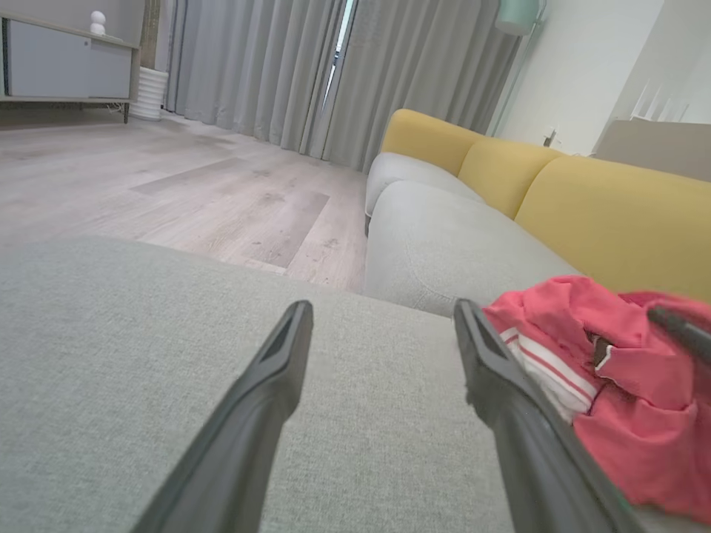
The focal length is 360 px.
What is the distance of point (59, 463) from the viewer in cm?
16.9

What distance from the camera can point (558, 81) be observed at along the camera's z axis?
2220 millimetres

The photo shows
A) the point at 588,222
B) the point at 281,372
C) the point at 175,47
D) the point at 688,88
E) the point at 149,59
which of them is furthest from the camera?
the point at 175,47

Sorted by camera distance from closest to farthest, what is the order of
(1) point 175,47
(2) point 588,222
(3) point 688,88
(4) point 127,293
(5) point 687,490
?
(5) point 687,490 < (4) point 127,293 < (2) point 588,222 < (3) point 688,88 < (1) point 175,47

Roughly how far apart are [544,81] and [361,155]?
170.6 centimetres

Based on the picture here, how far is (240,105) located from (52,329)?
144.45 inches

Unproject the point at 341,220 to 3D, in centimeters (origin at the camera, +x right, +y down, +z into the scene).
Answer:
(-7.4, -24.1, 194.3)

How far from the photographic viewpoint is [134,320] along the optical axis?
0.278 m

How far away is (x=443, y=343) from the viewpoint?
14.13 inches

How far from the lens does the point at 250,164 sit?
8.247 ft

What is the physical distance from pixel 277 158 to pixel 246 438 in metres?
3.118

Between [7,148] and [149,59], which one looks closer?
[7,148]

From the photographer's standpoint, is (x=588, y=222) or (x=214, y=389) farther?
(x=588, y=222)

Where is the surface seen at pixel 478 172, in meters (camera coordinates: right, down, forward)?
(0.774, -0.594, 2.251)

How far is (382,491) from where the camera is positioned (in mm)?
192

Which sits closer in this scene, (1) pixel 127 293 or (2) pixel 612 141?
(1) pixel 127 293

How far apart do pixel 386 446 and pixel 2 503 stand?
18.3 cm

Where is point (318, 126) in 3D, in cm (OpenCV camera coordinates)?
(-34.1, -131.8, 350.6)

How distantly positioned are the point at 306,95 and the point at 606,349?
3.602 metres

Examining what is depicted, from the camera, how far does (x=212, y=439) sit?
62 millimetres

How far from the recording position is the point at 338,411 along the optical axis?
237 mm

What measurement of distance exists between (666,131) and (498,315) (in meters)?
1.517

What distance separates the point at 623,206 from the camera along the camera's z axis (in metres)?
0.962
